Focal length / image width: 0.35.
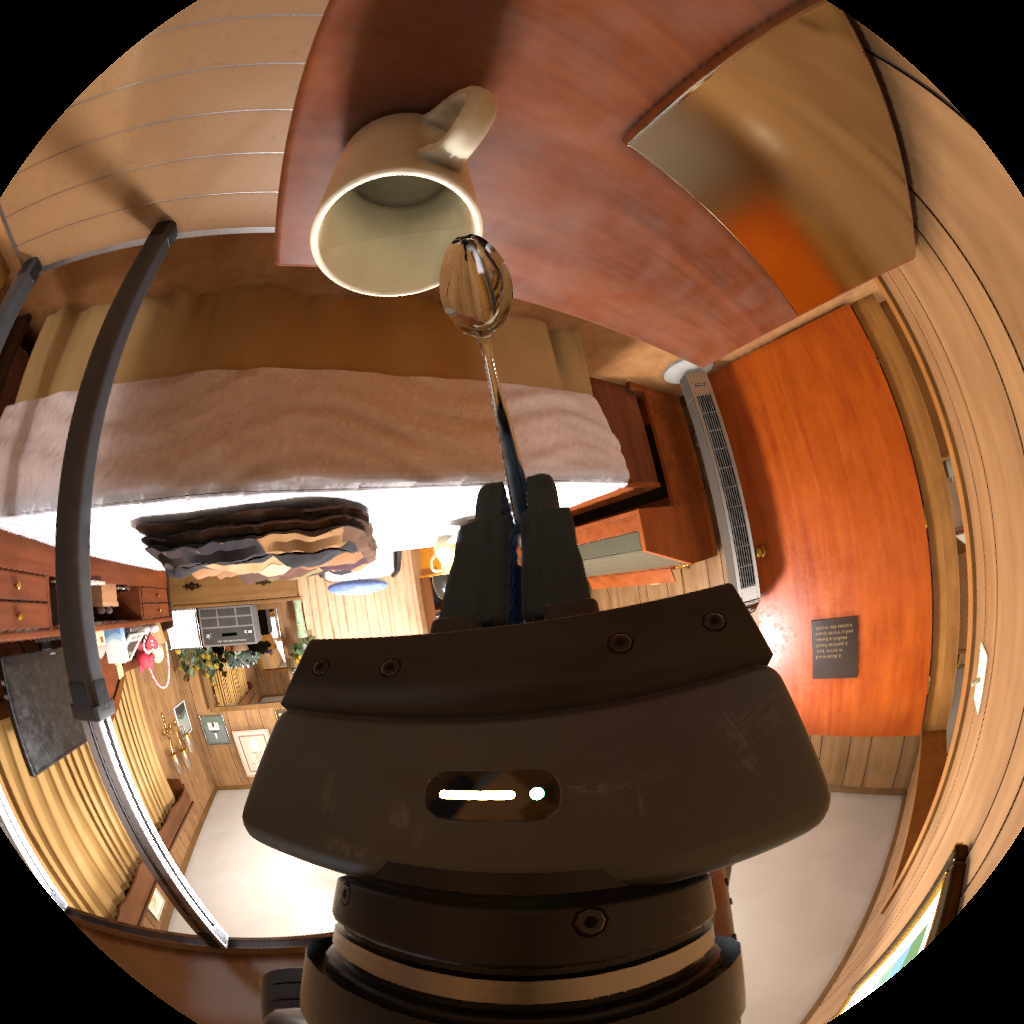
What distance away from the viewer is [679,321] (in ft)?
1.167

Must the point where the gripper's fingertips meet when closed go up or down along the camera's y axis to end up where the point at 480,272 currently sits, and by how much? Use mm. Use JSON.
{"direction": "up", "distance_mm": 95}

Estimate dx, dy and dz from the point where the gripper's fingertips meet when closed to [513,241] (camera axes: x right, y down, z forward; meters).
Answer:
(-0.003, -0.211, 0.077)

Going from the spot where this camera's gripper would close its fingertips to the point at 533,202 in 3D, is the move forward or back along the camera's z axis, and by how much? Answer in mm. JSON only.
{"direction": "forward", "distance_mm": 39}

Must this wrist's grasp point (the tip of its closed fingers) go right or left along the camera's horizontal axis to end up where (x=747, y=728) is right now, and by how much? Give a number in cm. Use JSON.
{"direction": "right", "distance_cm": 2.9}

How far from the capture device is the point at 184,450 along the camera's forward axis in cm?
51.4

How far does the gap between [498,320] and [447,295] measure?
0.024 metres

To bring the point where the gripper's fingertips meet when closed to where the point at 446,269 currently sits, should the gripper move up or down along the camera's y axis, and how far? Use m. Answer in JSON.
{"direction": "up", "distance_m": 0.094}

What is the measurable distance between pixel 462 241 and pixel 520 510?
11.6 cm

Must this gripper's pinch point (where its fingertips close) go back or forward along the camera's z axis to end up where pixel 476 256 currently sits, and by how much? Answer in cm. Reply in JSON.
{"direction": "back", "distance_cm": 3.3}

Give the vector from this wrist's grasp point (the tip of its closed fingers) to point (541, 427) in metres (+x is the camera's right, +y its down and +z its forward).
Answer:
(0.078, -0.232, 0.832)

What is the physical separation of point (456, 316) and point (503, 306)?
1.9 cm

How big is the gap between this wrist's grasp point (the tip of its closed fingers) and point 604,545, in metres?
1.665

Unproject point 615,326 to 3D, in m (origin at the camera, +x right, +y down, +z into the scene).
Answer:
(0.118, -0.211, 0.363)

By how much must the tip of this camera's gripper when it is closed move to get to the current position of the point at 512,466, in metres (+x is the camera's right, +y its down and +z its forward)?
(-0.004, -0.016, -0.008)

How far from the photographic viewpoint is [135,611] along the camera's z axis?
110.3cm

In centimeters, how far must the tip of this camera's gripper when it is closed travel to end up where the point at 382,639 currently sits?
9.4

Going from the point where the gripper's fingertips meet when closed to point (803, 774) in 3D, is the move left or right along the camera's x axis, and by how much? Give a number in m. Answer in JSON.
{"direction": "right", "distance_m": 0.035}

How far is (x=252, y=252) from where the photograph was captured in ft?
1.921

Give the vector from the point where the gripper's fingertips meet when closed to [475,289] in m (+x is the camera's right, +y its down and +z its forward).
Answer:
(-0.019, -0.088, -0.026)
